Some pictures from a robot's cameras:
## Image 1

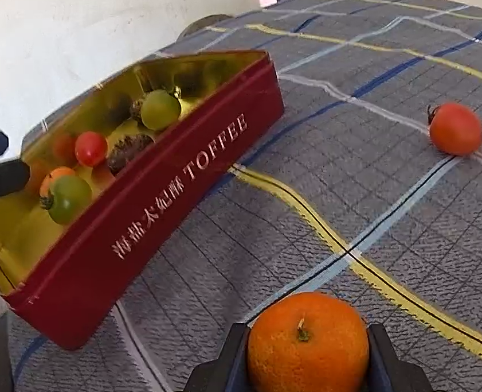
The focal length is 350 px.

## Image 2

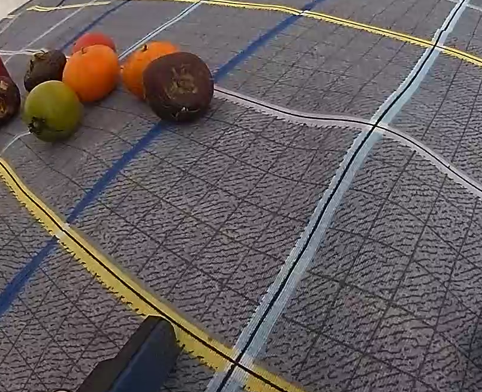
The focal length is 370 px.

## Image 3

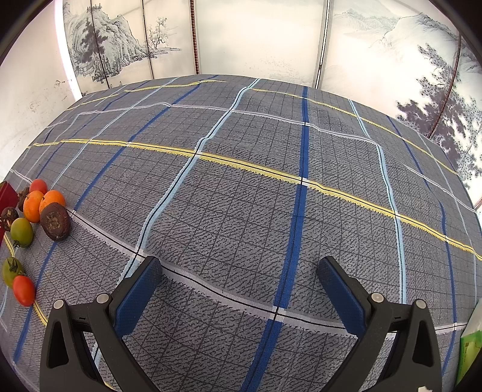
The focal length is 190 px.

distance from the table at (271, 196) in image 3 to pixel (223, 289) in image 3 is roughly 7.9 centimetres
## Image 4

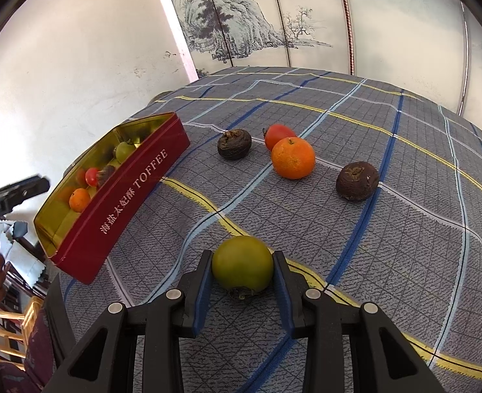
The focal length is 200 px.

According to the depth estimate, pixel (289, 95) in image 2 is 18.8 centimetres from the camera.
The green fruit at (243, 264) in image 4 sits 10.0 centimetres from the camera.
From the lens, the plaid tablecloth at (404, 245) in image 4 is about 10.7 centimetres away.
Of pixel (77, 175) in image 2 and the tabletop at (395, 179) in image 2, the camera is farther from pixel (77, 175) in image 2.
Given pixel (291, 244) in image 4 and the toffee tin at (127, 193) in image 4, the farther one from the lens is the toffee tin at (127, 193) in image 4.
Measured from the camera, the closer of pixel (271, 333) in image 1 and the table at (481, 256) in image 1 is pixel (271, 333) in image 1.
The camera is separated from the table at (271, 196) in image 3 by 14.5 centimetres.
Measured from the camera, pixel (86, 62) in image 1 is 150.5 centimetres away.
